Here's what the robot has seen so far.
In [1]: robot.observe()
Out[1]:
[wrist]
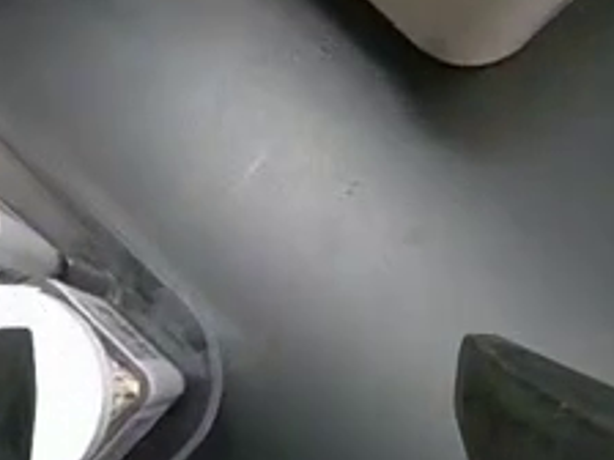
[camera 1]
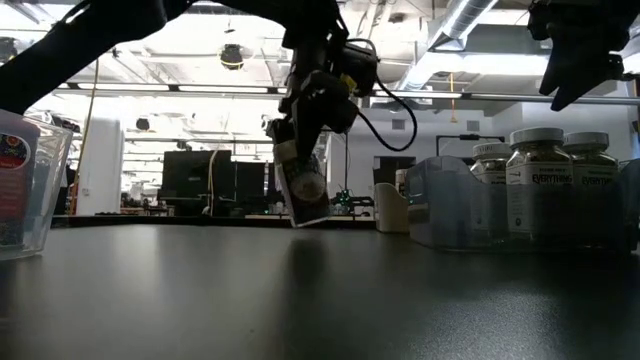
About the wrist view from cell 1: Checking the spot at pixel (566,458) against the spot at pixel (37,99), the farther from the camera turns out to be the spot at pixel (37,99).
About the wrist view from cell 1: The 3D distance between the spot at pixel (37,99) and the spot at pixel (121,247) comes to 6.2 cm.
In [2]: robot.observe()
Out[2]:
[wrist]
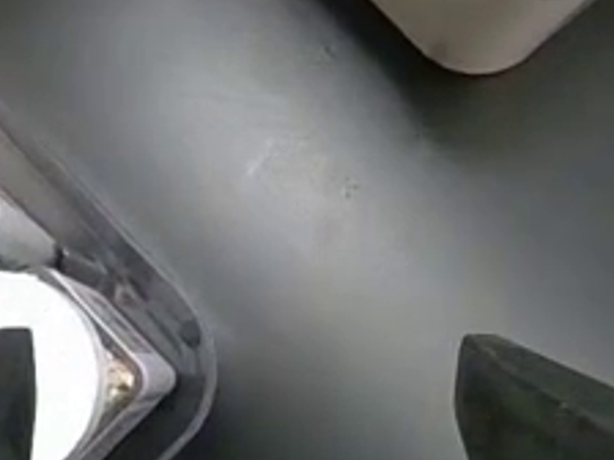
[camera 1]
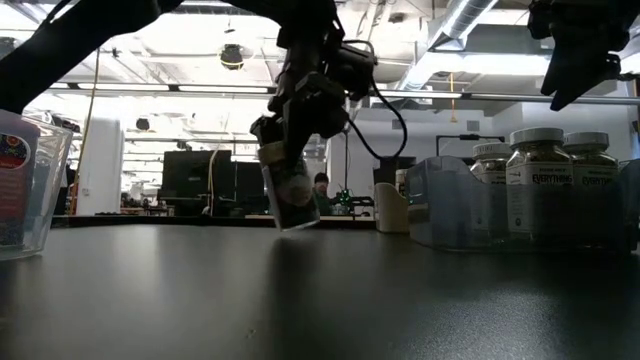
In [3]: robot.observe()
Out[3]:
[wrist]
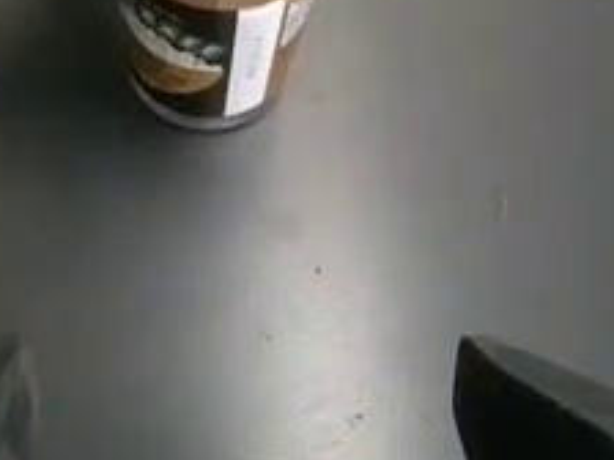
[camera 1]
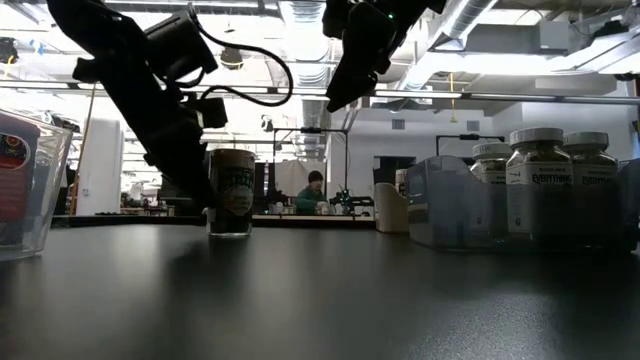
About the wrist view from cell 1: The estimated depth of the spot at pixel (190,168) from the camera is 29.7 cm.
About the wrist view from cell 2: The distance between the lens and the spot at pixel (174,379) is 26.2 cm.
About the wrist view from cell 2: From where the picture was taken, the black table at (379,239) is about 29.2 cm away.
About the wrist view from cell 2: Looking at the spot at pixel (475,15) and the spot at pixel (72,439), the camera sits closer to the spot at pixel (72,439).
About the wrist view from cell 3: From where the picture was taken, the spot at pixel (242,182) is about 30.6 cm away.
